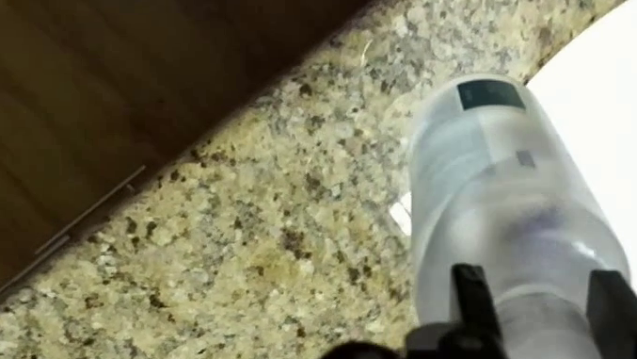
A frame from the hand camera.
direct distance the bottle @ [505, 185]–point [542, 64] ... 301 mm.
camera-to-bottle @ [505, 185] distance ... 189 mm.
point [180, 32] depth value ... 1371 mm.
